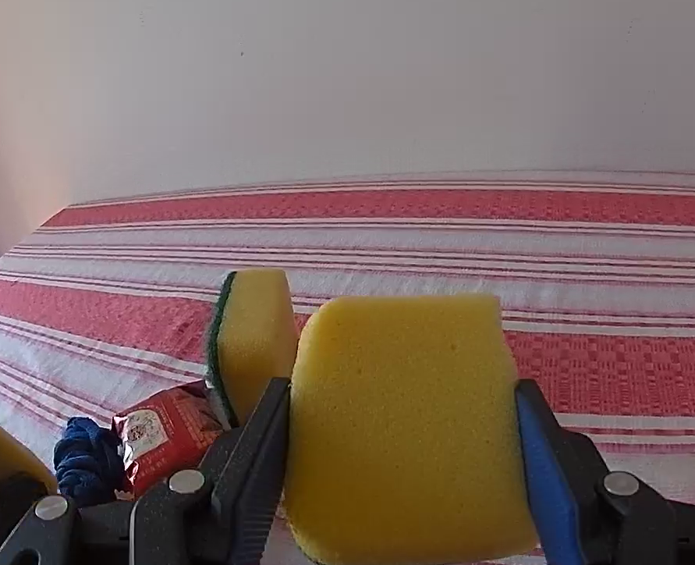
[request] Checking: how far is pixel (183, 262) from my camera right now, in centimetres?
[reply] approximately 40.7cm
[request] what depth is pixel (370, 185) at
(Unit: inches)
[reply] approximately 18.3in
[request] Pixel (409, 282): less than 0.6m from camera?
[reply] yep
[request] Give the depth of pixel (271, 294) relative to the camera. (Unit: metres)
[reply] approximately 0.242m
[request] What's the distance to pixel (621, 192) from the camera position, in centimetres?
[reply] approximately 36.1cm
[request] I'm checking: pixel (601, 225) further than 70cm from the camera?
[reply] nope
